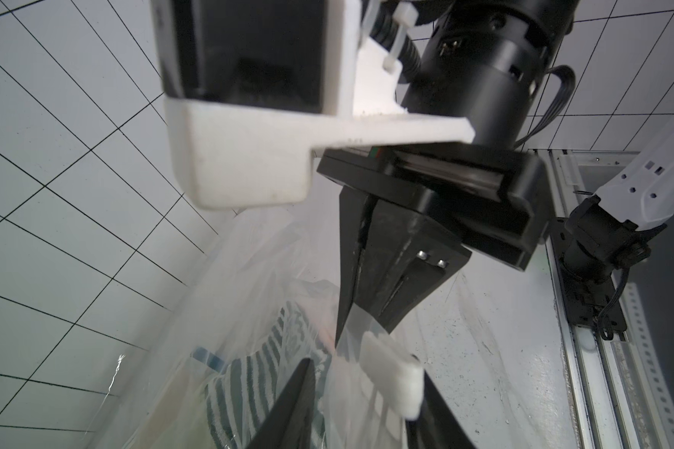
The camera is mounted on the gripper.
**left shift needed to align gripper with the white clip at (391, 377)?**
No.

